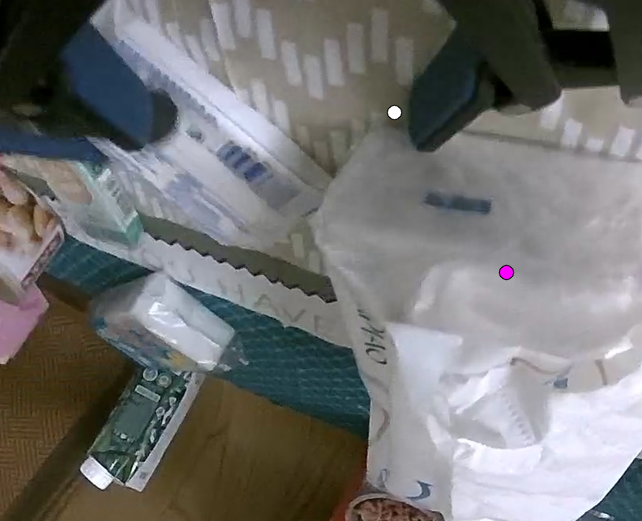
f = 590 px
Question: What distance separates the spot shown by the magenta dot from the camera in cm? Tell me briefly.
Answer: It's about 12.3 centimetres away.

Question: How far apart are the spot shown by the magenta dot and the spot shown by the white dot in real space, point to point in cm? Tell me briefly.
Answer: Somewhere around 6.0 centimetres.

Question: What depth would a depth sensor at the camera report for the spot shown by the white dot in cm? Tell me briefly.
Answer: The camera is 16.0 centimetres from the spot shown by the white dot.

